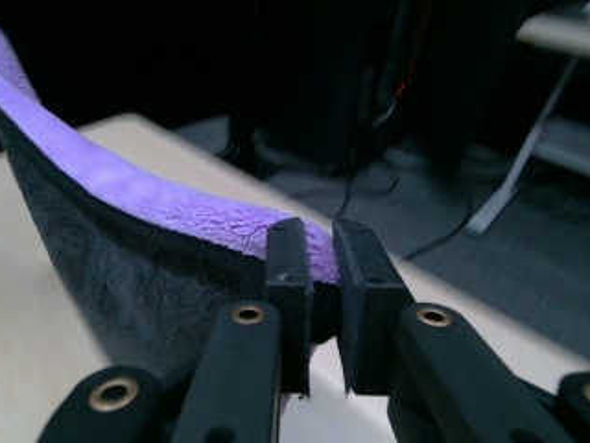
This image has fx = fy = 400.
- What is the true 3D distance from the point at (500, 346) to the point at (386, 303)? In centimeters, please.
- Approx. 37.4 centimeters
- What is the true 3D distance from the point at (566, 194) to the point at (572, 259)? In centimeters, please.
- Approx. 54.6 centimeters
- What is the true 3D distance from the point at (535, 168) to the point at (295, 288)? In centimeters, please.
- Approx. 242.8 centimeters
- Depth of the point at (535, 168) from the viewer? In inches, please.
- Approx. 84.1 inches
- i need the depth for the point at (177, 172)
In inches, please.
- Approx. 22.2 inches
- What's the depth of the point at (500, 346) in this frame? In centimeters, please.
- Approx. 38.7 centimeters
